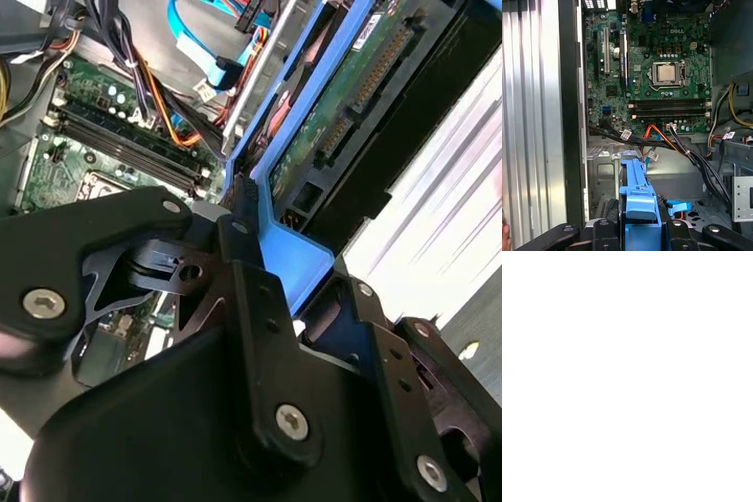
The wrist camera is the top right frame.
The surface at (717, 181) vs the surface at (597, 13), which is nearer the lens? Reply in plain English. Answer: That would be the surface at (717, 181).
Need the closer of the surface at (582, 169) and the surface at (538, 128) to the camera. Reply in plain English. Answer: It's the surface at (582, 169).
I want to know how far the surface at (708, 196) is from the camera. Reply in plain English. Answer: I'd say 43.1 cm.
How much distance separates the camera from the surface at (555, 124)? Reply in plain English. Answer: Its depth is about 42.5 cm.
Let me know the depth of the surface at (708, 62). Reply in plain English. Answer: About 41.2 cm from the camera.
Q: distance between the surface at (582, 169) and the surface at (538, 128)? Reply in plain English. Answer: Around 21.5 cm.
The surface at (597, 13) and the surface at (555, 124): distance? Reply in plain English. Answer: Approximately 23.6 cm.
